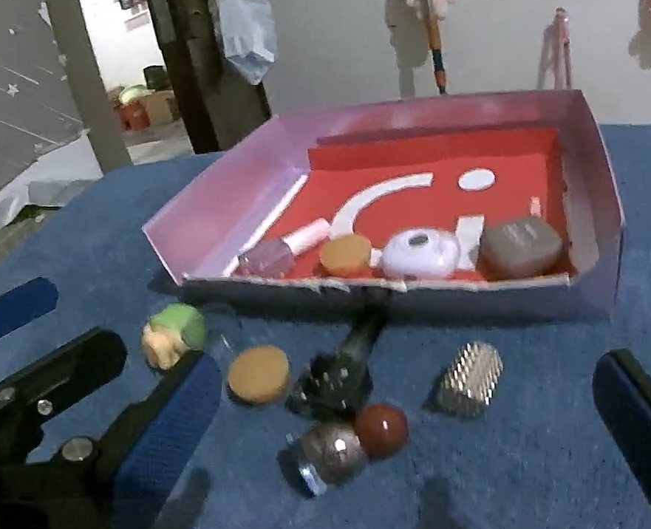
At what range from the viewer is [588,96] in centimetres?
117.4

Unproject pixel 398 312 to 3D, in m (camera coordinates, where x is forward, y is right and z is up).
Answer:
(0.271, 0.044, -0.029)

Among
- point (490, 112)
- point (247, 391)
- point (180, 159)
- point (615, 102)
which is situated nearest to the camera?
point (247, 391)

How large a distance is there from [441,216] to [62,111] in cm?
86.8

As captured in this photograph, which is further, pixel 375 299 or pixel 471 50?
pixel 471 50

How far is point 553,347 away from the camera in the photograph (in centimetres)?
22.2

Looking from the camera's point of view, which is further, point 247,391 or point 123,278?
point 123,278

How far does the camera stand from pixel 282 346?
11.28 inches

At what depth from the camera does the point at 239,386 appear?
0.813 ft

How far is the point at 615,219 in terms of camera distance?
20.1 centimetres

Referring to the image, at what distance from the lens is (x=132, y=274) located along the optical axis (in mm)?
420

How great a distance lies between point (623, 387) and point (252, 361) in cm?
21.0

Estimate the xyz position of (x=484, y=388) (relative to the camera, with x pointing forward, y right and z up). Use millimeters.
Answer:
(196, 72, -59)

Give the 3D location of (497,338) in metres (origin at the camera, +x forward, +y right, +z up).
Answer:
(0.241, 0.096, -0.043)

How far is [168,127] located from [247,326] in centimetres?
425.7

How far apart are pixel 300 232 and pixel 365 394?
16.3 cm

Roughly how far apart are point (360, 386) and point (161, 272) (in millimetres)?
254

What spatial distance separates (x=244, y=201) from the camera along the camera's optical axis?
434 mm

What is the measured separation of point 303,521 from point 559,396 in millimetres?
138

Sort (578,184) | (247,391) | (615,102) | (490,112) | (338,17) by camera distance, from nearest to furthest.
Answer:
(247,391), (578,184), (490,112), (615,102), (338,17)

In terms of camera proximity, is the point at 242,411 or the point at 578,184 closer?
the point at 242,411

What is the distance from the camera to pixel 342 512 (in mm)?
187

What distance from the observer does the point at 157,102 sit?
396.9 cm
